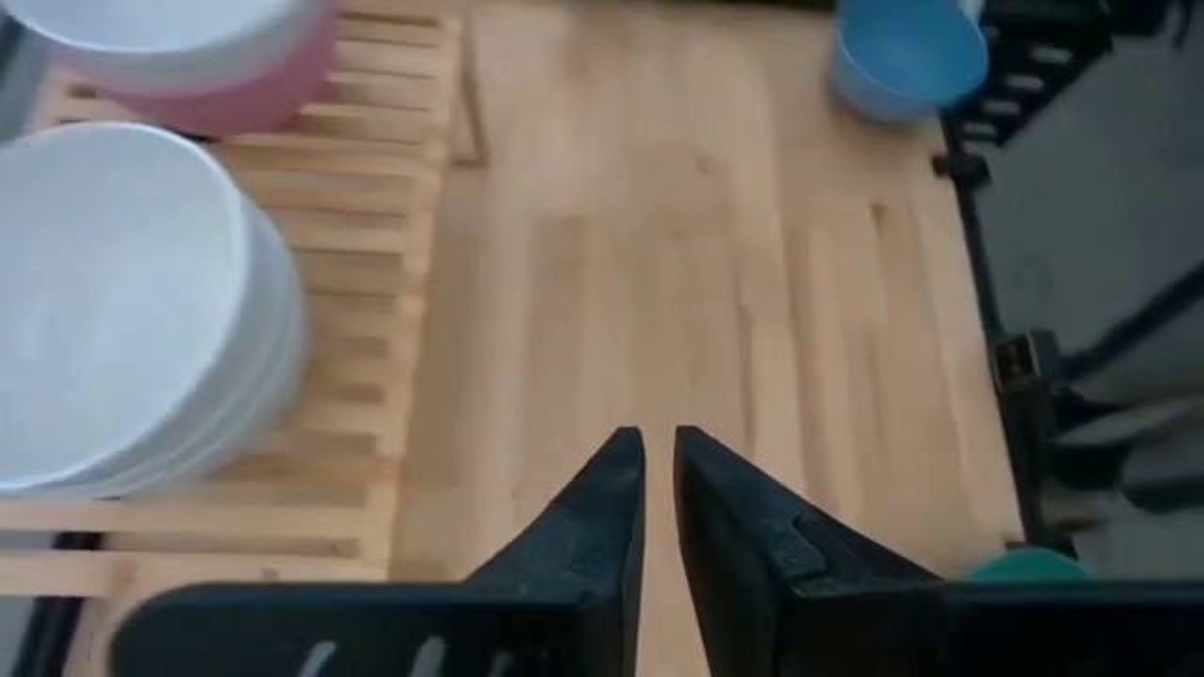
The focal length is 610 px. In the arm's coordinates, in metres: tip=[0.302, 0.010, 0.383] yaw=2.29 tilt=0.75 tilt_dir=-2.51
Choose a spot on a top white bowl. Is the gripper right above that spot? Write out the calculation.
Top white bowl: pixel (126, 234)
Going straight down, the gripper lands at: (579, 565)
Error right in the image: about -0.212 m
Error up in the image: about 0.122 m
Image right, in the arm's axes = (cos(yaw), sin(yaw)) = (cos(2.29), sin(2.29)) = (-0.659, 0.752)
Image up, in the arm's axes = (-sin(yaw), cos(yaw)) = (-0.752, -0.659)
Move = error right * image right + error up * image up = -0.212 * (-0.659, 0.752) + 0.122 * (-0.752, -0.659) = (0.048, -0.240) m
Goal = tip + move = (0.302, 0.010) + (0.048, -0.240) = (0.350, -0.230) m
Length of the move = sqrt(0.048^2 + (-0.240)^2) = 0.245 m
Lined up (within 0.02 m)? 0.245 >= 0.02, so no
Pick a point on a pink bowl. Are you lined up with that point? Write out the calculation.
Pink bowl: pixel (249, 106)
Going straight down, the gripper lands at: (579, 565)
Error right in the image: about -0.190 m
Error up in the image: about 0.217 m
Image right, in the arm's axes = (cos(yaw), sin(yaw)) = (cos(2.29), sin(2.29)) = (-0.659, 0.752)
Image up, in the arm's axes = (-sin(yaw), cos(yaw)) = (-0.752, -0.659)
Move = error right * image right + error up * image up = -0.190 * (-0.659, 0.752) + 0.217 * (-0.752, -0.659) = (-0.038, -0.286) m
Goal = tip + move = (0.302, 0.010) + (-0.038, -0.286) = (0.264, -0.276) m
Length of the move = sqrt((-0.038)^2 + (-0.286)^2) = 0.289 m
Lined up (within 0.02 m)? 0.289 >= 0.02, so no
